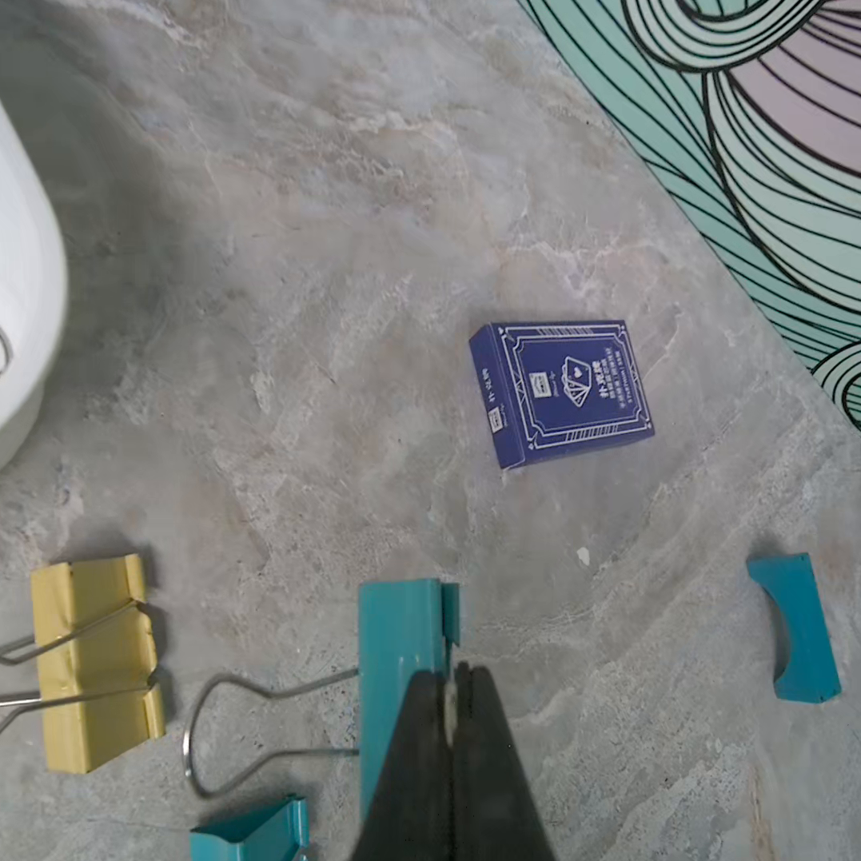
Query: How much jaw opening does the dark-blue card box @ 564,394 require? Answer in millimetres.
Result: I'd say 62 millimetres.
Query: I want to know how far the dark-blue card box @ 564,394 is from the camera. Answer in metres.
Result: About 0.265 metres.
